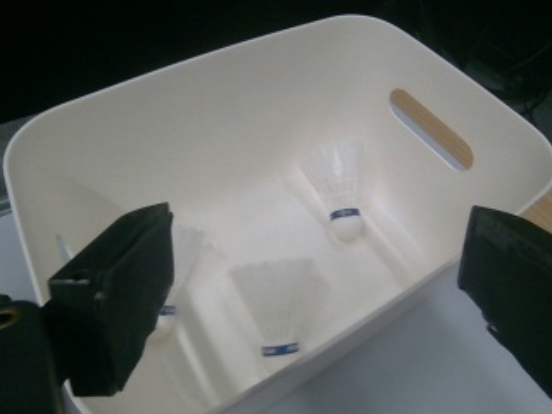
To move the white bin located at column 192, row 138 to the centre of the picture, should it be slid left or right?
Answer:
right
If this photo were printed and then turned round through a half circle, which side would the white bin located at column 192, row 138 be on, left or right?
Answer:
right
